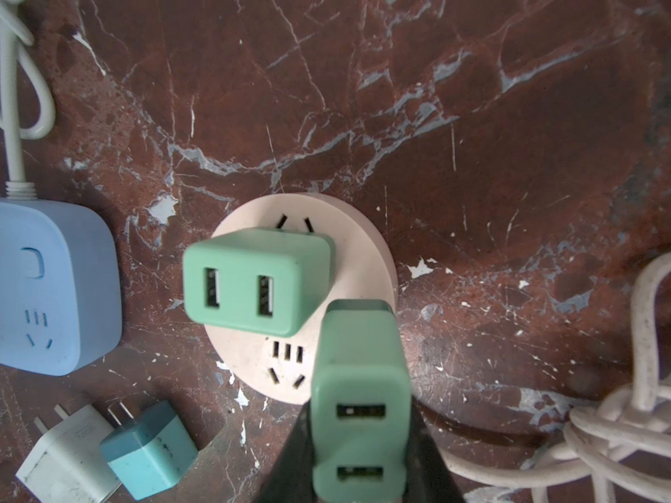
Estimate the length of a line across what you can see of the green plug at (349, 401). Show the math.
Actual span ≈ 2.5 cm
Edge pixels: (310, 401), (410, 401)
Apparent span = 410 - 310 = 100 px
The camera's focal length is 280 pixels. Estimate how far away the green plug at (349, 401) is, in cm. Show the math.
Depth = focal length · actual span / apparent span = 280 · 2.5 / 100 = 7.0 cm
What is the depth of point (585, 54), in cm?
12.3
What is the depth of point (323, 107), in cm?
14.7
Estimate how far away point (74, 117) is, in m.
0.17
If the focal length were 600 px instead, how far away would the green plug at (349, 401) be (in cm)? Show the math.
Depth = focal length · actual span / apparent span = 600 · 2.5 / 100 = 15.0 cm
